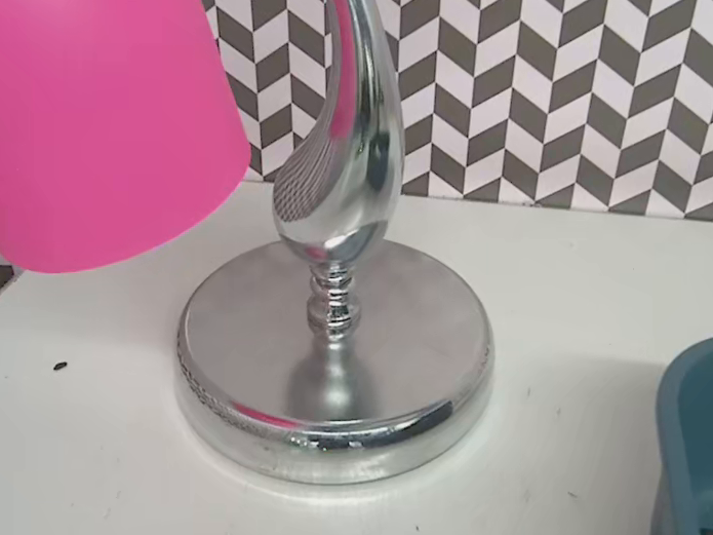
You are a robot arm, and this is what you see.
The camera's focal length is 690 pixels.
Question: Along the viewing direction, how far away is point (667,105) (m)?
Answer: Approximately 0.439 metres.

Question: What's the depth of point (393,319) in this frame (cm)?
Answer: I'd estimate 32.0 centimetres.

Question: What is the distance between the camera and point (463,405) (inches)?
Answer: Somewhere near 11.5 inches.

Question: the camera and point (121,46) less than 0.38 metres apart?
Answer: yes

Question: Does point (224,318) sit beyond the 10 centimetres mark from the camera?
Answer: yes

